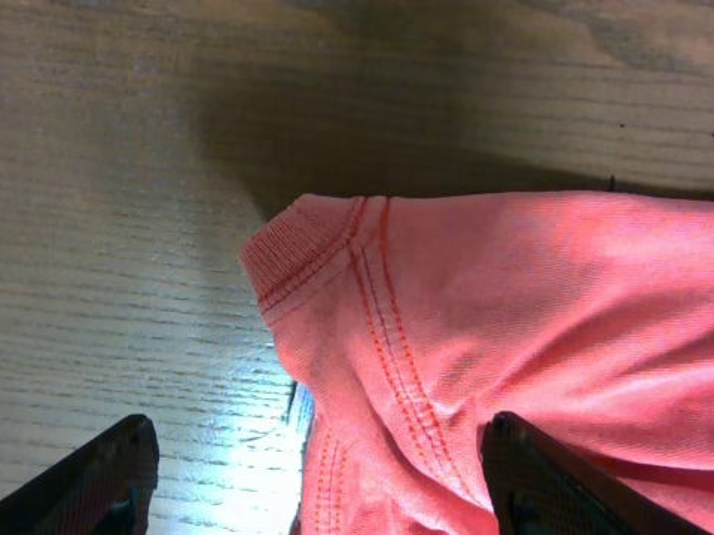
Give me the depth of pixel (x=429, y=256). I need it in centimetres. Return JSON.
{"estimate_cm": 14.0}
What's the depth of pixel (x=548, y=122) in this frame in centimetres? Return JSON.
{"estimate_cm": 15.6}
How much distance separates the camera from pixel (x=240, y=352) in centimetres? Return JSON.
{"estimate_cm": 15.5}
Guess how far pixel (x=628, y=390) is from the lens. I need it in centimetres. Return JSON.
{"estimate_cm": 15.6}
